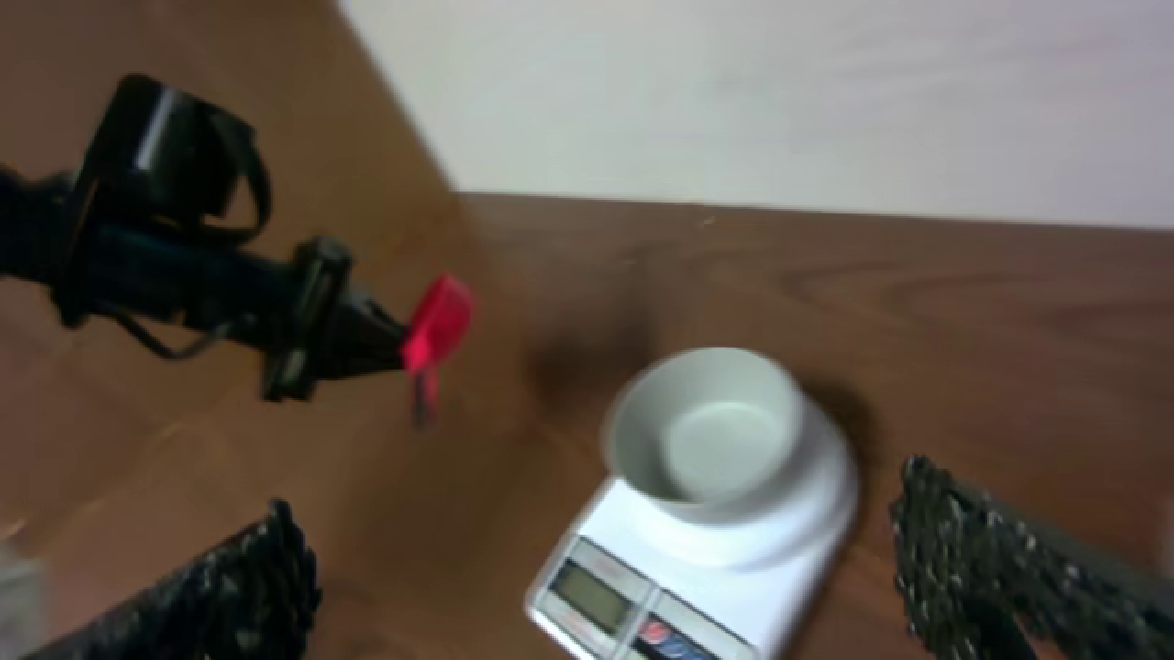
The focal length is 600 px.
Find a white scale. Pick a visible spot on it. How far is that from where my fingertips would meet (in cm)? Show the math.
Where the fingertips would meet: at (580, 545), depth ≈ 9.5 cm
White scale: at (657, 587), depth ≈ 36.5 cm
Forward = object depth − fingertip depth = 36.5 − 9.5 = 27.0 cm
Right of the fingertips ≈ 4.7 cm
Down from the fingertips ≈ 12.6 cm
Distance = √(forward² + right² + down²) = √(27.0² + 4.7² + 12.6²) = 30.2 cm
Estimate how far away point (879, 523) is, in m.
0.36
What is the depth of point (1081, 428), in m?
0.35
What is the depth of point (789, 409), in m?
0.35
